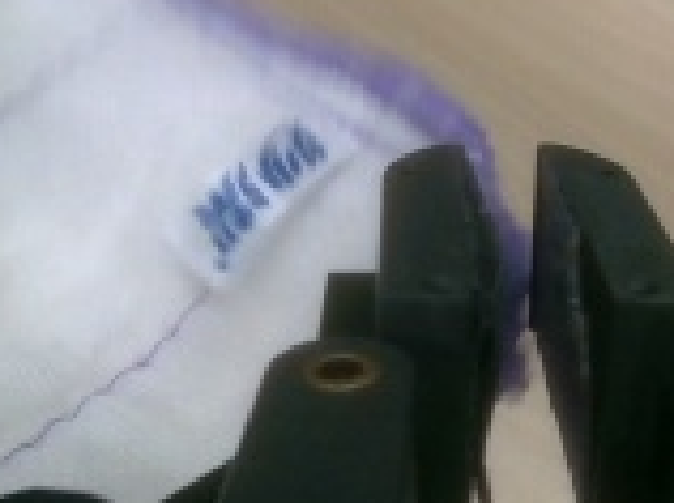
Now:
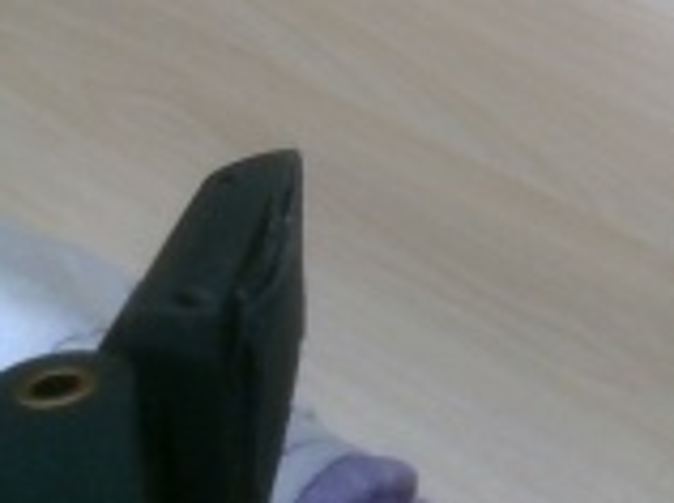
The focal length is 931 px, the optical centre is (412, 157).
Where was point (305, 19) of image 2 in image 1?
out of view
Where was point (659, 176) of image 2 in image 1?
hidden
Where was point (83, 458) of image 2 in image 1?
on the gripper
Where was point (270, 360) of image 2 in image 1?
on the gripper
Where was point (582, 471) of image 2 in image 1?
out of view
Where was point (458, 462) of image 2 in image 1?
out of view
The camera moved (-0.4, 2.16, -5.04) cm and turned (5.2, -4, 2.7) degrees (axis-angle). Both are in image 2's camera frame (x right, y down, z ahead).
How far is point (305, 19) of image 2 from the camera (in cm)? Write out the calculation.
Same point in image 1: out of view, so can't triangulate
Estimated depth ≈ 41.1 cm
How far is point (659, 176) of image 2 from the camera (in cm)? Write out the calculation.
Same point in image 1: hidden, so can't triangulate
Estimated depth ≈ 35.5 cm
